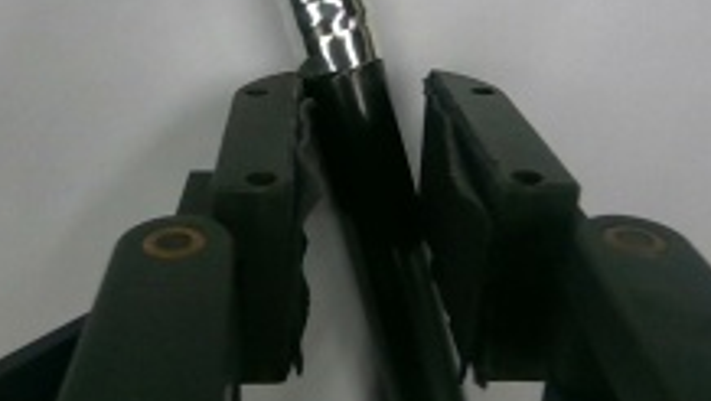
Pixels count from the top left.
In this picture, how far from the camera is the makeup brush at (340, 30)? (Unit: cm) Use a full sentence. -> The estimated depth of the makeup brush at (340, 30) from the camera is 9.6 cm.
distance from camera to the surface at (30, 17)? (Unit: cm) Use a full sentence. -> From where the picture was taken, the surface at (30, 17) is about 9.9 cm away.
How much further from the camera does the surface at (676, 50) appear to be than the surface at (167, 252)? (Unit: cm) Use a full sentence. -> Relative to the camera, the surface at (676, 50) is deeper than the surface at (167, 252) by 5.0 cm.
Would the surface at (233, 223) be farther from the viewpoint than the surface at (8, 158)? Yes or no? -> No
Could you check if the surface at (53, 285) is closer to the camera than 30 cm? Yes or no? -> Yes
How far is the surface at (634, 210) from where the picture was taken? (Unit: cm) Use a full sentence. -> In this image, the depth of the surface at (634, 210) is roughly 12.1 cm.
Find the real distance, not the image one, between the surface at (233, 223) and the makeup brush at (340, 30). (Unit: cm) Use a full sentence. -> From the surface at (233, 223) to the makeup brush at (340, 30) it is 3.6 cm.
